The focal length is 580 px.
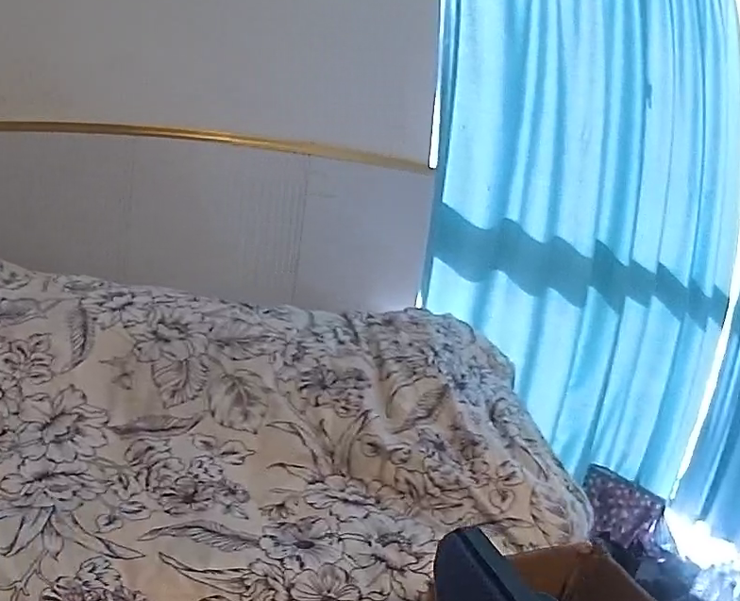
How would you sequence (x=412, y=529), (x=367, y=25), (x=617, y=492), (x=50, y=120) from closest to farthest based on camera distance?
(x=412, y=529)
(x=50, y=120)
(x=367, y=25)
(x=617, y=492)

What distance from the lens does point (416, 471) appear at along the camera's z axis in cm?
75.7

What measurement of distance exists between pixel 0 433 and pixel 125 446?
7.02 inches

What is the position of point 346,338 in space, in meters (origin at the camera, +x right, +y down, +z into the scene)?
(-0.039, 0.063, 0.972)

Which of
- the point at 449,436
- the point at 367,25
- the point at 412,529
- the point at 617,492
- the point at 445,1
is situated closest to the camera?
the point at 412,529

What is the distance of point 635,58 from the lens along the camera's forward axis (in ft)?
5.661

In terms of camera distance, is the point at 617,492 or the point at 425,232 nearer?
the point at 425,232

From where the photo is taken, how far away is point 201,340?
860 mm

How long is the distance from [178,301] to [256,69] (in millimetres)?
636

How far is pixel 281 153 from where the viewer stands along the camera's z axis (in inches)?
51.45

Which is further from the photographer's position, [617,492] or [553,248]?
[617,492]

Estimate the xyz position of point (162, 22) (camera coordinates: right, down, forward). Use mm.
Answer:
(-422, -645, 1158)

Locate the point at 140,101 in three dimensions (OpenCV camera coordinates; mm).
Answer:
(-482, -456, 1171)

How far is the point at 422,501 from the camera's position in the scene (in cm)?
73.7

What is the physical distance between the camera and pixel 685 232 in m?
1.938

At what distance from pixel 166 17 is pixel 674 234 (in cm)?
177.5

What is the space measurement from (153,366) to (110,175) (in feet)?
1.888

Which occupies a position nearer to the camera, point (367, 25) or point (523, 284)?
point (367, 25)

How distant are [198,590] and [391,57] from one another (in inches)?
49.28

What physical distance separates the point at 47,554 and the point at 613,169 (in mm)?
1838

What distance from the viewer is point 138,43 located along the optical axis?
114.7 centimetres

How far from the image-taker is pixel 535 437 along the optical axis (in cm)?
93.3

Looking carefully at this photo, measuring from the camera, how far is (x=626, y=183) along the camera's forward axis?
1.788 m
